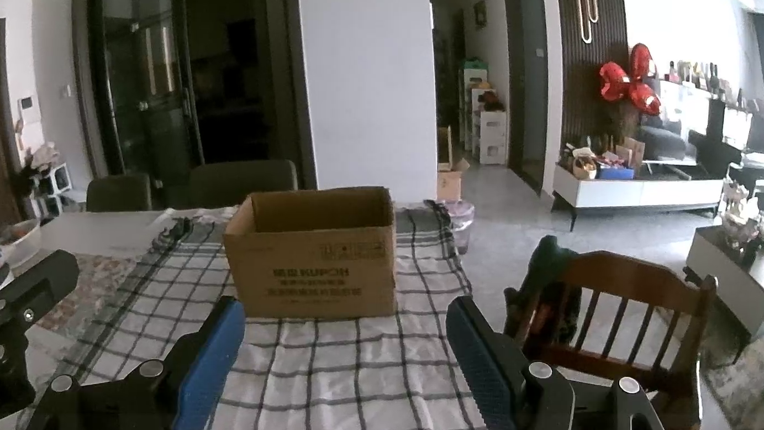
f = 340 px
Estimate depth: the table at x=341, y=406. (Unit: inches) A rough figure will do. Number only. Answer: 13
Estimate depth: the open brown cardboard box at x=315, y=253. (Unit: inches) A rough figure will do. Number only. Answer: 17
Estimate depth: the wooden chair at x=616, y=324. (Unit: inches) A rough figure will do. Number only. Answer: 16
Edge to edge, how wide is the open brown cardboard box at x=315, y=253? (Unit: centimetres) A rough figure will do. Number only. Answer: 23
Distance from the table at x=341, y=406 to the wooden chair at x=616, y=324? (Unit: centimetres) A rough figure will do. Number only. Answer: 46
